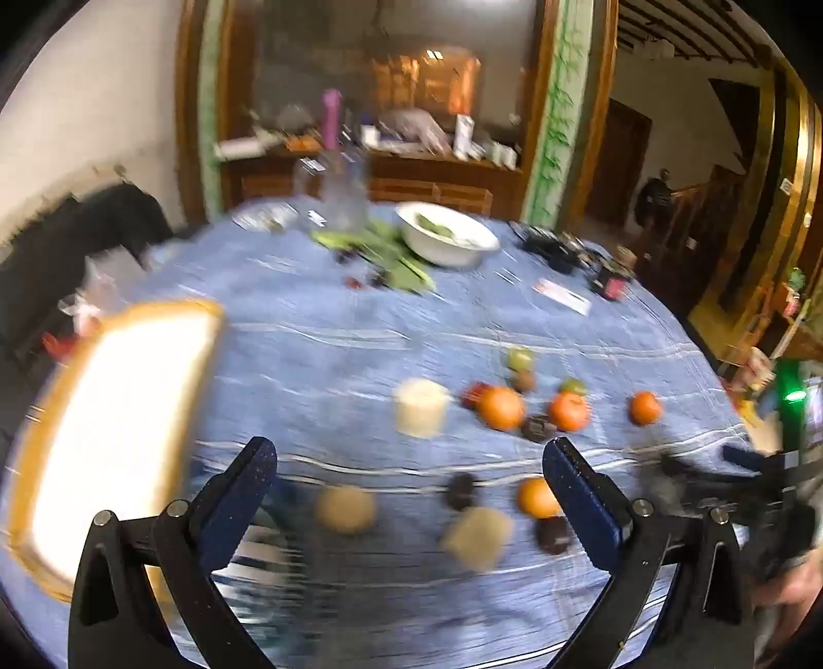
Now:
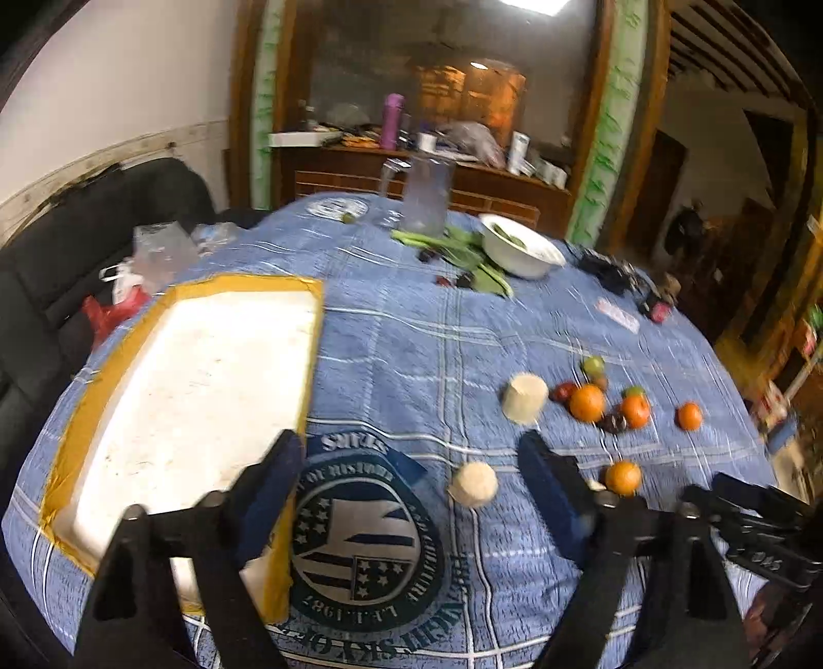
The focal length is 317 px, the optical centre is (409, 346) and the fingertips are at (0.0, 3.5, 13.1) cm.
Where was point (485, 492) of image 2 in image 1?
[355, 518]
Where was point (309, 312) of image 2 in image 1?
[204, 335]
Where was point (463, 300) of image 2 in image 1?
[369, 302]
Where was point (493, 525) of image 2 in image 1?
[367, 554]
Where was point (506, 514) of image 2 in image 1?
[386, 542]
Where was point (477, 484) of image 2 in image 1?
[347, 510]
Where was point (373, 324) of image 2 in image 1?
[271, 339]
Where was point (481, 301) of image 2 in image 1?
[390, 301]
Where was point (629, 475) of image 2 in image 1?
[539, 493]
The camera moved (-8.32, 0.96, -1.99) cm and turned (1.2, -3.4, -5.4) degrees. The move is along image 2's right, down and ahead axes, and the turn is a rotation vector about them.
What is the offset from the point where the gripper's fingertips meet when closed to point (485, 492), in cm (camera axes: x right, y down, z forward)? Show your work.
In image 1: (355, 518)
Lens distortion: too large to triangulate
Depth ≈ 18.7 cm
Right of the camera ≈ 4.9 cm
Down from the camera ≈ 9.5 cm
From the fingertips = (right, down, depth) - fingertips = (4.9, 9.5, 18.7) - (0.0, 3.5, 13.1) = (4.9, 6.0, 5.6) cm
Between the fingers? no
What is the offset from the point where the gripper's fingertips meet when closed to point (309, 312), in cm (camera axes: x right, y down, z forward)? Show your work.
In image 1: (204, 335)
Lens distortion: too large to triangulate
Depth ≈ 30.1 cm
Right of the camera ≈ -9.9 cm
Down from the camera ≈ -3.4 cm
From the fingertips = (right, down, depth) - fingertips = (-9.9, -3.4, 30.1) - (0.0, 3.5, 13.1) = (-9.9, -6.9, 17.0) cm
Between the fingers? no
